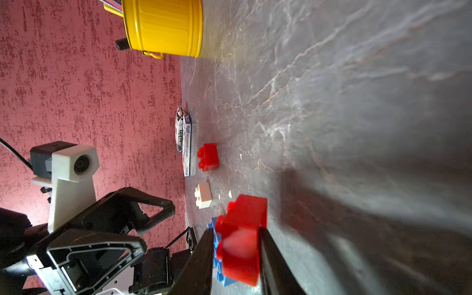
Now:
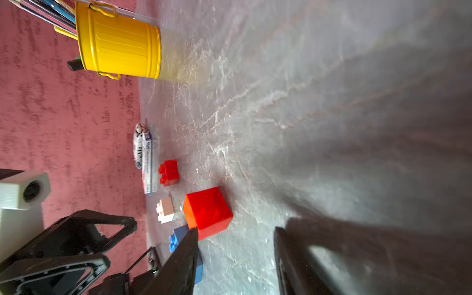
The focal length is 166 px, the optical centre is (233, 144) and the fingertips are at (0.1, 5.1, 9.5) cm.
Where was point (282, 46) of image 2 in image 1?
out of view
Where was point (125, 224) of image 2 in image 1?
[164, 206]
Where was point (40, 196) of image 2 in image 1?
[90, 170]
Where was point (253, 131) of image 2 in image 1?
[345, 96]
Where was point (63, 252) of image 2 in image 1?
[110, 224]
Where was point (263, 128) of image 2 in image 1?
[371, 87]
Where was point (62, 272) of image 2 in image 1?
[104, 248]
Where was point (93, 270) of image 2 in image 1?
[131, 251]
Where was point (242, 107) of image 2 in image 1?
[324, 60]
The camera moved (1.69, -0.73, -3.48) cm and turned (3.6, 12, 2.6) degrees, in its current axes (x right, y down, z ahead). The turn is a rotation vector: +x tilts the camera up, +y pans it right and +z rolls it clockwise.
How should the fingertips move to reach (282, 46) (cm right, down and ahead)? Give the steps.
In image 1: out of view, so can't triangulate
Depth by eye ≈ 8.9 cm
Right of the camera ≈ 2.6 cm
Down from the camera ≈ -4.9 cm
From the fingertips = (right, down, depth) - fingertips = (2.6, -4.9, 8.9) - (0.1, 5.1, 9.5) = (2.5, -10.0, -0.6) cm
Between the fingers? no
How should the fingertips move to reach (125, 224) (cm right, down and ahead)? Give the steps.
In image 1: (164, 206)
Lens distortion: small
Without the rotation = (164, 206) rotated by (-3.6, -12, -2.6) degrees = (120, 231)
Disparity in y = 231 - 224 = 7 px, too small to triangulate
Depth by eye ≈ 22.9 cm
Right of the camera ≈ -14.8 cm
Down from the camera ≈ 10.2 cm
From the fingertips = (right, down, depth) - fingertips = (-14.8, 10.2, 22.9) - (0.1, 5.1, 9.5) = (-14.9, 5.1, 13.4) cm
Between the fingers? no
